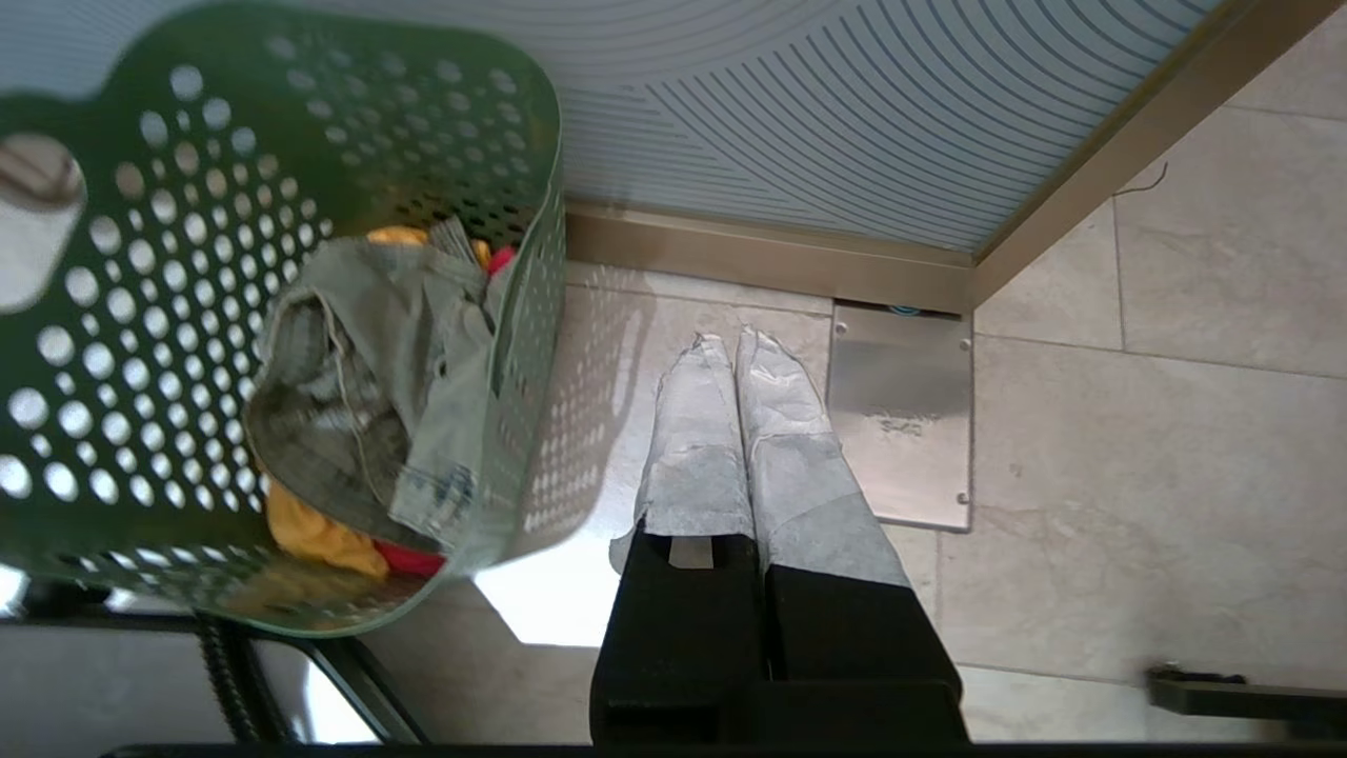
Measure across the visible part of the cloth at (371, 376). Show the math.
True size ≈ 24.6 cm
Opposite edges: (352, 527), (388, 244)
Size in pixels = √((388 - 352)² + (527 - 244)²) = 285 px
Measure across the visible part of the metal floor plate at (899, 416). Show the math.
True size ≈ 23.2 cm
Opposite edges: (897, 522), (901, 315)
Size in pixels = √((901 - 897)² + (522 - 315)²) = 207 px
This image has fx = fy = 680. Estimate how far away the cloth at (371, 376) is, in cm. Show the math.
Distance = focal length · true size / size in pixels = 680 · 24.6 / 285 = 58.7 cm
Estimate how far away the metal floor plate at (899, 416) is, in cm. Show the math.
Distance = focal length · true size / size in pixels = 680 · 23.2 / 207 = 76.2 cm
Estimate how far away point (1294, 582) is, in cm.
74.5
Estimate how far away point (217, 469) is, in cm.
56.4
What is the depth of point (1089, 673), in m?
0.707
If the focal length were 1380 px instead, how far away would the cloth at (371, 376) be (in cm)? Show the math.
Distance = focal length · true size / size in pixels = 1380 · 24.6 / 285 = 119.1 cm
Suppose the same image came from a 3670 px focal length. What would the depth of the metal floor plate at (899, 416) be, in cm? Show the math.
Distance = focal length · true size / size in pixels = 3670 · 23.2 / 207 = 411.3 cm
